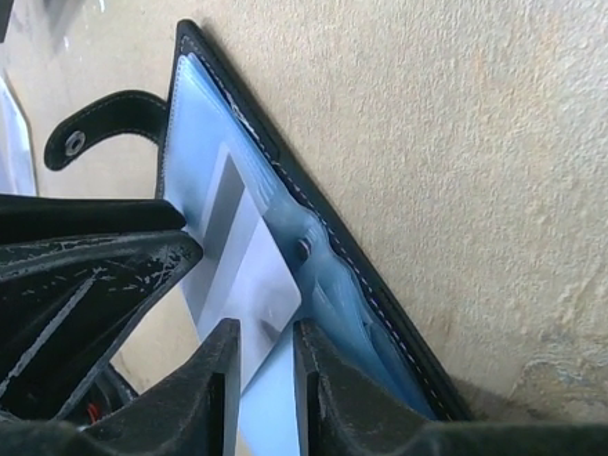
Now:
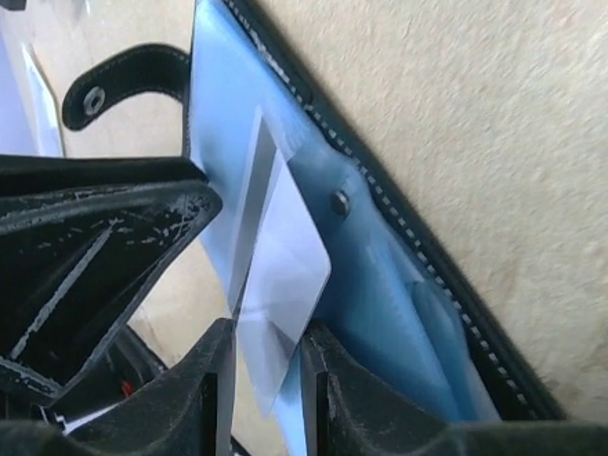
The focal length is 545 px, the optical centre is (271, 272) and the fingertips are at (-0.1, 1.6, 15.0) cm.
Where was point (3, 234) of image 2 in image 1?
out of view
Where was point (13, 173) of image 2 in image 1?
out of view
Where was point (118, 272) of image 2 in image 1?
[99, 317]
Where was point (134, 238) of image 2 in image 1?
[116, 285]
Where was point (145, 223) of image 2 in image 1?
[128, 271]
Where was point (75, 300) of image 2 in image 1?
[56, 345]
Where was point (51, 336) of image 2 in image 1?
[31, 380]
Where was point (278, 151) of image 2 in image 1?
[251, 202]
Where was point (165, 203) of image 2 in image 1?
[147, 253]
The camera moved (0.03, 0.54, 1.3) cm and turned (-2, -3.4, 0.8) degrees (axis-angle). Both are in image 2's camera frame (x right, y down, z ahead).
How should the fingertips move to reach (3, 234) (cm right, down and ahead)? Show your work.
Same point in image 1: out of view, so can't triangulate
Estimated depth ≈ 14.8 cm
Right of the camera = (x − centre x) × depth ÷ focal length = (3 − 271) × 14.8 ÷ 545 = -7.3 cm
Down from the camera = (y − centre y) × depth ÷ focal length = (234 − 272) × 14.8 ÷ 545 = -1.0 cm
From the fingertips = (right, down, depth) − fingertips = (-7.3, -1.0, 14.8) − (-0.1, 1.6, 15.0) = (-7.2, -2.6, -0.2) cm
Is that point where the fingertips would close? no
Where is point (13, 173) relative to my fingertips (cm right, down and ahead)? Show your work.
Same point in image 1: out of view, so can't triangulate
Estimated depth ≈ 16.7 cm
Right of the camera = (x − centre x) × depth ÷ focal length = (13 − 271) × 16.7 ÷ 545 = -7.9 cm
Down from the camera = (y − centre y) × depth ÷ focal length = (173 − 272) × 16.7 ÷ 545 = -3.0 cm
From the fingertips = (right, down, depth) − fingertips = (-7.9, -3.0, 16.7) − (-0.1, 1.6, 15.0) = (-7.8, -4.6, 1.7) cm
Is that point where the fingertips would close? no
